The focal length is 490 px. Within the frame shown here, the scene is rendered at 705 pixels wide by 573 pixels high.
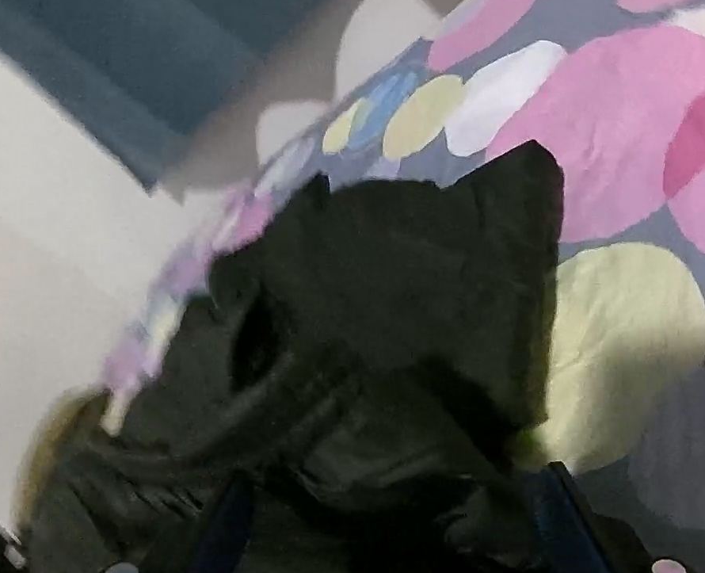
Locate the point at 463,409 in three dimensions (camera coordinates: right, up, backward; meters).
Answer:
(0.039, -0.043, -0.167)

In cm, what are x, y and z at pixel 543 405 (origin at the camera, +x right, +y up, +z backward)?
(6.6, -4.0, -15.6)

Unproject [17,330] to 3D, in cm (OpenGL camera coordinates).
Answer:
(-94.8, -8.7, -113.8)

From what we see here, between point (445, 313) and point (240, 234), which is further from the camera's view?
point (240, 234)

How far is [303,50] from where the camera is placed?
0.713 metres

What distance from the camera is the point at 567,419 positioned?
147 millimetres

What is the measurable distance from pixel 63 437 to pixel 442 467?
0.867 metres

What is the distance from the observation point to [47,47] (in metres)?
0.660

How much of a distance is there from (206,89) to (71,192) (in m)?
0.574

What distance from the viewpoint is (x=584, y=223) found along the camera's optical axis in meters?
0.193

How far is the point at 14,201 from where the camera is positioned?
1.089 meters

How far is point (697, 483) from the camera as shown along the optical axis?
0.099m

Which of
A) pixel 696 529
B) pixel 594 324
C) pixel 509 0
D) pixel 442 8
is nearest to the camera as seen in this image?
pixel 696 529

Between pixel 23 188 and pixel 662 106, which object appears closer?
pixel 662 106

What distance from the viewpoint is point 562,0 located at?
0.331 metres

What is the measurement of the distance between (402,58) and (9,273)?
48.26 inches

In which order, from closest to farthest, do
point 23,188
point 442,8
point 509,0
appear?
point 509,0, point 442,8, point 23,188

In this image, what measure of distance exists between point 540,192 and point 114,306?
1.401 metres

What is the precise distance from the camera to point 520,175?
21.2cm

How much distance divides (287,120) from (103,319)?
89.3cm

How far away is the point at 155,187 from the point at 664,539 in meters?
0.959

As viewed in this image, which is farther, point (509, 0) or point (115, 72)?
point (115, 72)

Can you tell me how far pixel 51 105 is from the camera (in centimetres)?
86.2
